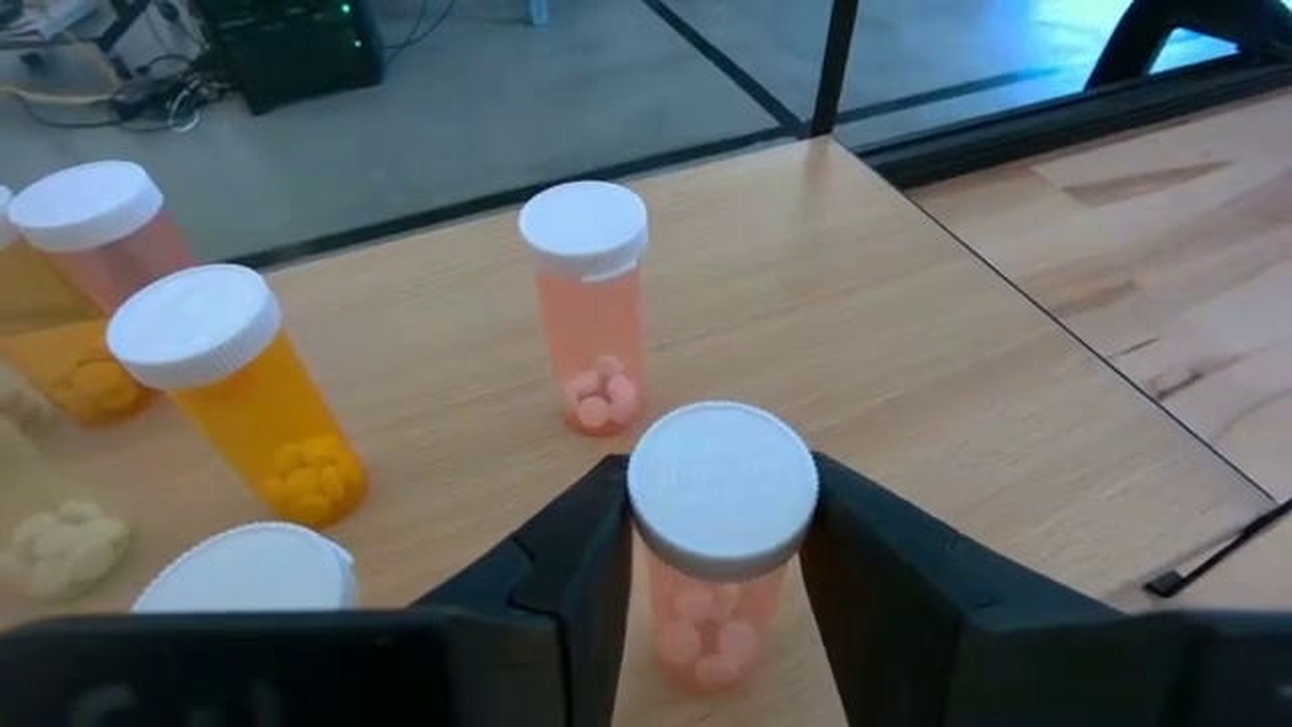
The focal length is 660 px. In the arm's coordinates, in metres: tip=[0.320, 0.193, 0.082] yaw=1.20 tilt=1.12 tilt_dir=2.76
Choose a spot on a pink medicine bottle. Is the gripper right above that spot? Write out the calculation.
Pink medicine bottle: pixel (711, 556)
Spot straight below the gripper: (713, 483)
Offset right in the picture ≈ -0.003 m
Offset up in the picture ≈ -0.020 m
Picture right, in the arm's axes = (cos(yaw), sin(yaw)) = (cos(1.20), sin(1.20)) = (0.362, 0.932)
Picture up, in the arm's axes = (-sin(yaw), cos(yaw)) = (-0.932, 0.362)
Move = offset right × picture right + offset up × picture up = -0.003 × (0.362, 0.932) + (-0.020) × (-0.932, 0.362) = (0.018, -0.010) m
New position = tip + move = (0.320, 0.193) + (0.018, -0.010) = (0.338, 0.183) m
Length of the move = √(0.018² + (-0.010)²) = 0.021 m
Lined up (within 0.02 m)? 0.021 ≥ 0.02, so no
